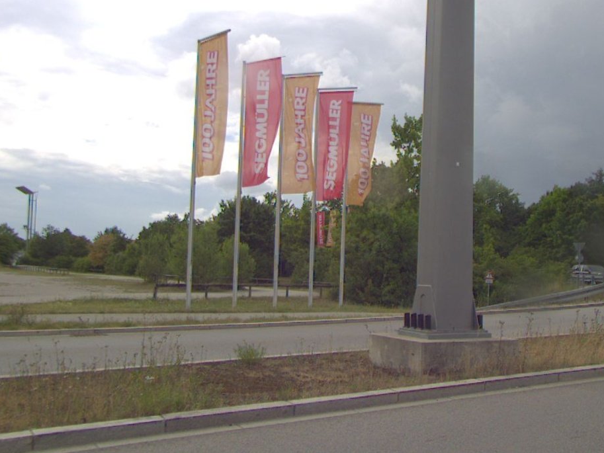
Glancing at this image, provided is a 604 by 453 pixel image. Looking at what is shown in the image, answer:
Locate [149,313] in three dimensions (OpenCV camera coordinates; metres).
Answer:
(-3.02, 1.66, 12.94)

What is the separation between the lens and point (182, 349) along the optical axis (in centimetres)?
882

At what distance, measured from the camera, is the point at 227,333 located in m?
10.7

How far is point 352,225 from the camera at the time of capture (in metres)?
34.7

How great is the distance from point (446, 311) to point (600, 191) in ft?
239

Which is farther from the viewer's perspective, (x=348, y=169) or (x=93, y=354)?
(x=348, y=169)

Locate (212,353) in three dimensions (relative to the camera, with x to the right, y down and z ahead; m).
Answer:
(-1.17, 1.59, 8.47)

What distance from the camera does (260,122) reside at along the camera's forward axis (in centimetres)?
2114

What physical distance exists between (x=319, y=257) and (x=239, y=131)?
38.3 m

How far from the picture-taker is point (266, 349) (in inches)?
314

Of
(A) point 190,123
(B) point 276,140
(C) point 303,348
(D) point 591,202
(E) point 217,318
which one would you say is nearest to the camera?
(C) point 303,348

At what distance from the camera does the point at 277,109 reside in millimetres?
23247

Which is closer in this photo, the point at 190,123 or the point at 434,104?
the point at 434,104

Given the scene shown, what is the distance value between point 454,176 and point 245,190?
71356 mm

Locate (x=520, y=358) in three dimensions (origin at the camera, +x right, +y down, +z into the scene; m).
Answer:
(2.58, 1.50, 7.63)

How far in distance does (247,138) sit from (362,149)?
6414mm

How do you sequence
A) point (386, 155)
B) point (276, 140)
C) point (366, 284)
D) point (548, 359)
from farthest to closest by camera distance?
point (386, 155), point (366, 284), point (276, 140), point (548, 359)

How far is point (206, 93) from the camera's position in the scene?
19.5 m

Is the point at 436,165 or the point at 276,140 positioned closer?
the point at 436,165

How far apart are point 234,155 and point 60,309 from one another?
29.4 ft

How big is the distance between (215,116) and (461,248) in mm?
12610

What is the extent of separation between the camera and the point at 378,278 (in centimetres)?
3043

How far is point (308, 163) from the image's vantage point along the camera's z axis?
22.4 meters
